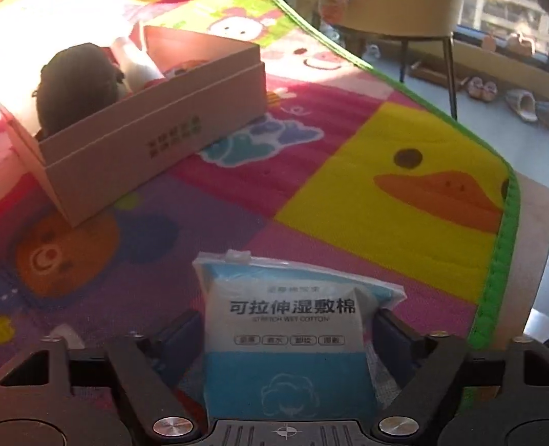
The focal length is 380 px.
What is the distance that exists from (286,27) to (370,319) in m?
0.495

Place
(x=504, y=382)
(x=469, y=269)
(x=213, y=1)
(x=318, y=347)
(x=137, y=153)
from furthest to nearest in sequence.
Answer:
(x=213, y=1) > (x=137, y=153) > (x=469, y=269) > (x=318, y=347) > (x=504, y=382)

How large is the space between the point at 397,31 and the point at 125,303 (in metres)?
1.158

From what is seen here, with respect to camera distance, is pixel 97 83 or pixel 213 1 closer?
pixel 97 83

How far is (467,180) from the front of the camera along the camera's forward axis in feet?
0.841

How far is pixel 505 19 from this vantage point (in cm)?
168.9

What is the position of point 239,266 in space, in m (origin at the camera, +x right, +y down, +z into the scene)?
(-0.013, 0.016, 0.139)

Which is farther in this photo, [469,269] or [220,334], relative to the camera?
[469,269]

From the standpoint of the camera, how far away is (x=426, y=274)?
0.656ft

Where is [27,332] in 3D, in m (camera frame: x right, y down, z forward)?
(-0.142, 0.063, 0.180)

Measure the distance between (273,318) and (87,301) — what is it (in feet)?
0.430

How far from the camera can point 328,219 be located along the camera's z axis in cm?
23.7

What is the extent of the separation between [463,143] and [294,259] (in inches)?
7.39

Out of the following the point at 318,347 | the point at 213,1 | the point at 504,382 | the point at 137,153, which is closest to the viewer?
the point at 504,382

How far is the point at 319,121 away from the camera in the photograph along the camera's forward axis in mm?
329

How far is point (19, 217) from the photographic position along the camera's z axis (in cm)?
25.4

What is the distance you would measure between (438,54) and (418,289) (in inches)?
71.81

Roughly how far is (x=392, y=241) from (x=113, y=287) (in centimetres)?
16.5

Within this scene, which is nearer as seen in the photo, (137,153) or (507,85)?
(137,153)

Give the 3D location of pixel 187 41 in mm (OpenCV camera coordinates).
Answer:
(-90, -186, 356)

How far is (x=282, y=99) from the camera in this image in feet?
1.190

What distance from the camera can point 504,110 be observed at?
4.849 ft

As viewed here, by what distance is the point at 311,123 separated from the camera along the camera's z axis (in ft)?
1.068
